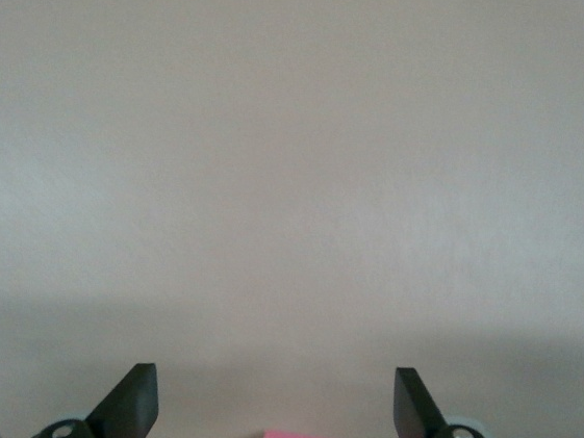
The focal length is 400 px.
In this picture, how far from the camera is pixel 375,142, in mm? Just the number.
323

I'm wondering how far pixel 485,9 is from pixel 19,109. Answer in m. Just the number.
0.388

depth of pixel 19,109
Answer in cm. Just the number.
31.8

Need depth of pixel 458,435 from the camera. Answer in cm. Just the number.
10.1

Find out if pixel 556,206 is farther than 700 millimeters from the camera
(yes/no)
No

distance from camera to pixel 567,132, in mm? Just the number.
330

